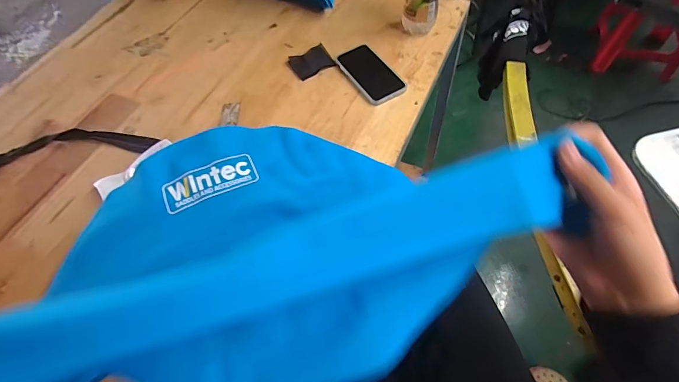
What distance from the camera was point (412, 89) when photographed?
2.068ft

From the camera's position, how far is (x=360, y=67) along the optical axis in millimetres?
664

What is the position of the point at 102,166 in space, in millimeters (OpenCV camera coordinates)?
(-397, -41, 595)

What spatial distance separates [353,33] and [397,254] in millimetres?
496

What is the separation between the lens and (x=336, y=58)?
2.224ft

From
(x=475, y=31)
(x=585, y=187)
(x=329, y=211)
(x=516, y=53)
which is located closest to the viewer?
(x=585, y=187)

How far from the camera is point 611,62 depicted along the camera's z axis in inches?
64.27

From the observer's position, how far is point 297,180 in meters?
0.485

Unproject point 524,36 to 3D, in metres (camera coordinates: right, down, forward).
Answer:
(0.445, -0.372, 0.865)

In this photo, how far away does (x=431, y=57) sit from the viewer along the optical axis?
0.673 metres

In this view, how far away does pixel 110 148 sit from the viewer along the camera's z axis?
61.6 cm

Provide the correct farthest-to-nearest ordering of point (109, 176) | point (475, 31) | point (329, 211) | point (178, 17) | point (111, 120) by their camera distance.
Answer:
point (475, 31) → point (178, 17) → point (111, 120) → point (109, 176) → point (329, 211)

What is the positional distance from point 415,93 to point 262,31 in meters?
0.364

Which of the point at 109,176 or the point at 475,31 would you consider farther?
the point at 475,31

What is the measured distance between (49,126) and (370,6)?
67.7 cm

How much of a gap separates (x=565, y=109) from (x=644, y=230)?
156.3cm

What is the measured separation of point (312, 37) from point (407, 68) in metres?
0.210

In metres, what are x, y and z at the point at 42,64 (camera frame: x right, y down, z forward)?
(-0.624, -0.265, 0.742)

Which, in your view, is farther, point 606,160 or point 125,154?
point 125,154

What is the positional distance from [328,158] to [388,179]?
91 millimetres

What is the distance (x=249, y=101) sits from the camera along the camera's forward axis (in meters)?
0.651

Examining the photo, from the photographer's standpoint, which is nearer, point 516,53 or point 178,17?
point 178,17

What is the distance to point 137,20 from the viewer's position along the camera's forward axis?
2.614 ft
